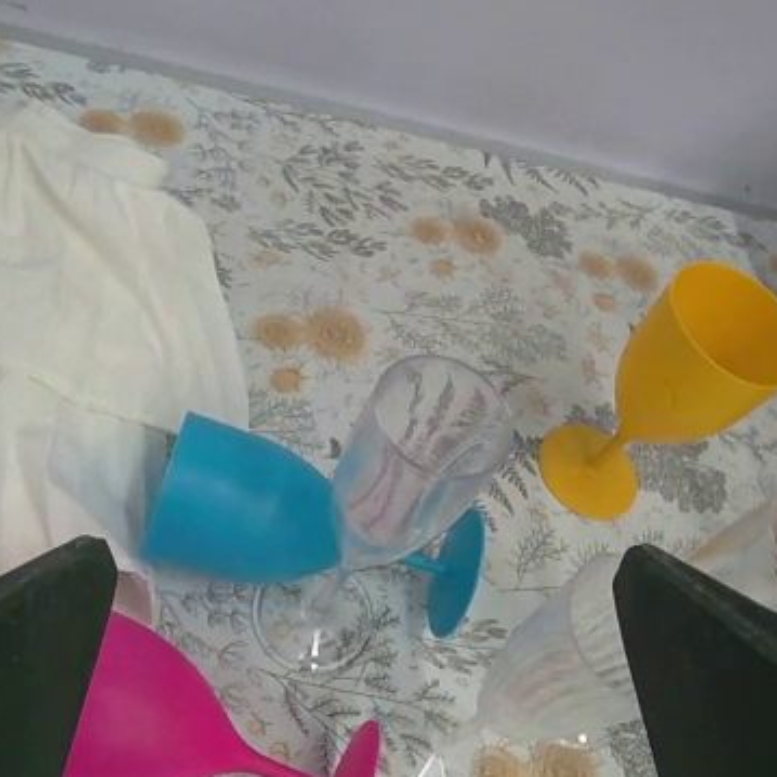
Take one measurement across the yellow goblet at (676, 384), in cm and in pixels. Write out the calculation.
Real size ≈ 18.2 cm
Edges: (561, 501), (769, 292)
Size in pixels = √((769 − 561)² + (501 − 292)²) = 295 px
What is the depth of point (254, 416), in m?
0.527
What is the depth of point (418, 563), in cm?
46.2
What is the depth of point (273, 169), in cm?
64.7
